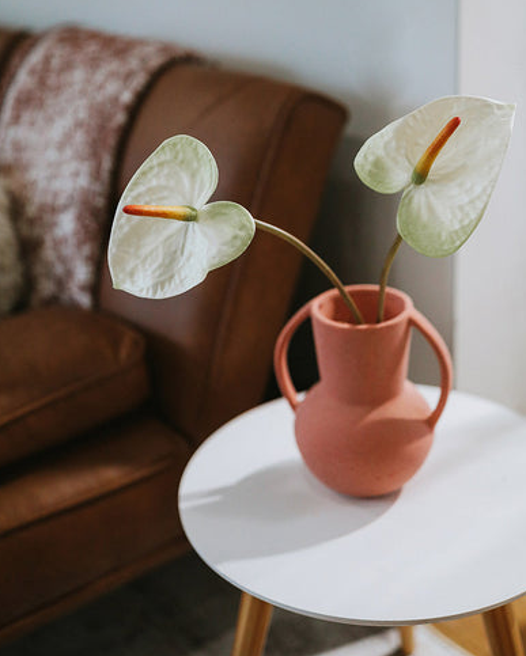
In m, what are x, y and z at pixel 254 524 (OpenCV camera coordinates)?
(-0.01, 0.21, 0.96)

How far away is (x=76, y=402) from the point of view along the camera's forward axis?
1.22 meters

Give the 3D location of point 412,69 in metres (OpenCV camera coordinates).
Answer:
(0.21, -0.36, 1.19)

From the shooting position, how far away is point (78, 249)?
1.43 meters

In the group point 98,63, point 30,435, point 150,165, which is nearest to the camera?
point 150,165

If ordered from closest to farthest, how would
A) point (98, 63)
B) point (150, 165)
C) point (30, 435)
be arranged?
point (150, 165)
point (30, 435)
point (98, 63)

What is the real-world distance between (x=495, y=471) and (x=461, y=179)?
0.40 m

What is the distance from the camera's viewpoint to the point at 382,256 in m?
1.38

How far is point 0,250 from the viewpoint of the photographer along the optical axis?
4.83 feet

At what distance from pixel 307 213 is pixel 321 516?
510 millimetres

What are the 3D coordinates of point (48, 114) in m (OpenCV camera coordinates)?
(-0.38, -0.38, 1.52)

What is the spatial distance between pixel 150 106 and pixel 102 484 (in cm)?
59

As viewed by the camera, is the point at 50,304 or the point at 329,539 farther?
the point at 50,304

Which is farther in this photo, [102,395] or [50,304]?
[50,304]

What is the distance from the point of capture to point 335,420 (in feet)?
3.06

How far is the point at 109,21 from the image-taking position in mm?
1825

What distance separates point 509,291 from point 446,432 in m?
0.31

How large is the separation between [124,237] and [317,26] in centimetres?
69

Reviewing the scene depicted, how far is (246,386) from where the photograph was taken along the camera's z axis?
1.34 m

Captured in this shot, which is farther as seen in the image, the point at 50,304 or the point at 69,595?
the point at 50,304

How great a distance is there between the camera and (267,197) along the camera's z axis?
4.05 ft

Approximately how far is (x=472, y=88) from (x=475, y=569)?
0.62 m

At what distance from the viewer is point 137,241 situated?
2.63ft
